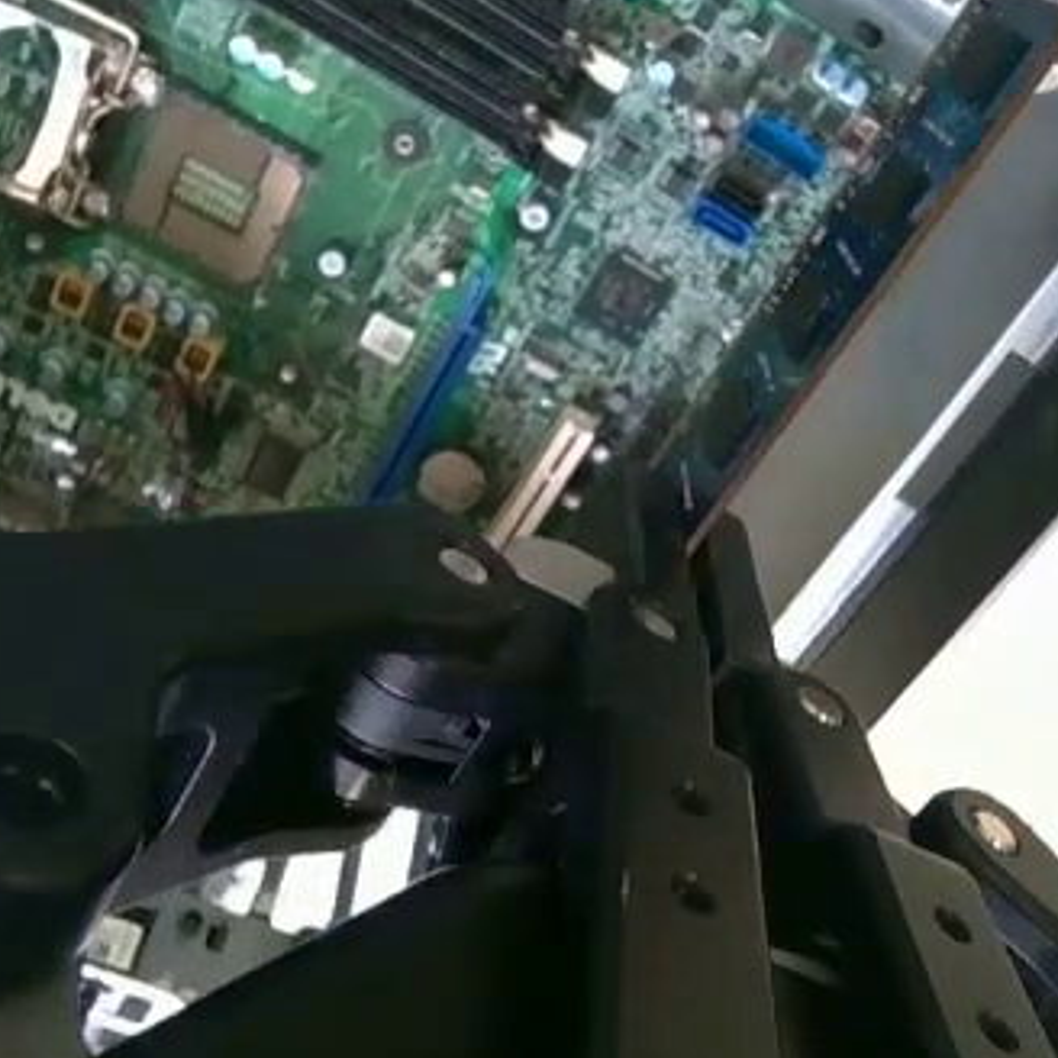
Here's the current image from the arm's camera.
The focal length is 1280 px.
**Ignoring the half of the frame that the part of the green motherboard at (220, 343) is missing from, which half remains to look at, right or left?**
left

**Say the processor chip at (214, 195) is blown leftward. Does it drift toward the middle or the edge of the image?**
the edge

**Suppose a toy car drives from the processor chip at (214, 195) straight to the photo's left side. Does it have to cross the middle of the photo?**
no

